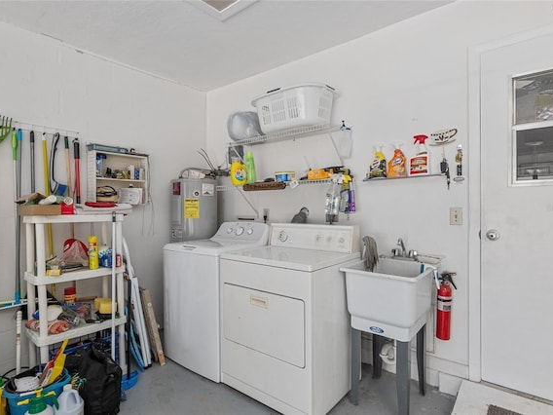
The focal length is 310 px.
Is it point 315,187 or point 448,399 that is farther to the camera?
point 315,187

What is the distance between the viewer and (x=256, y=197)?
3.07m

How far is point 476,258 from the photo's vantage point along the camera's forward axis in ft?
6.54

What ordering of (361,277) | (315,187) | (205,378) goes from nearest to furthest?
(361,277), (205,378), (315,187)

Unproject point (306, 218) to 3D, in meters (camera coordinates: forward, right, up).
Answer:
(2.66, 0.25, -0.09)

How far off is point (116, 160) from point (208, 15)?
4.83ft

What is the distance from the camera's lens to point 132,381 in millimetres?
2164

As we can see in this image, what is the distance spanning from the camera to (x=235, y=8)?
2057 millimetres

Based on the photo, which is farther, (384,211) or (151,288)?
(151,288)

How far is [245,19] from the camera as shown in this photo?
2201 mm

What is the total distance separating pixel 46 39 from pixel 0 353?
2.32 meters

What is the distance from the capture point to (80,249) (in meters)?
2.19

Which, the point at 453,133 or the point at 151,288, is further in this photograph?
the point at 151,288

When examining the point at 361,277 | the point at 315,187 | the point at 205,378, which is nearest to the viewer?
the point at 361,277

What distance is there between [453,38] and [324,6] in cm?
86

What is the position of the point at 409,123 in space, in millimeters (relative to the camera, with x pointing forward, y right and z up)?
(2232, 934, 593)

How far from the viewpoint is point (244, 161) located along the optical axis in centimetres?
283

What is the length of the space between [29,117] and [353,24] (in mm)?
2483

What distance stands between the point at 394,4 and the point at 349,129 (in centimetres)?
84

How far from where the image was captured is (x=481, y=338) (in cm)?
198

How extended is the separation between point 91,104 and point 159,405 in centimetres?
237

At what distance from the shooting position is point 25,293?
7.37ft

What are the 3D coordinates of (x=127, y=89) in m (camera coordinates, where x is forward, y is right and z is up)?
(2.87, -1.38, 1.09)
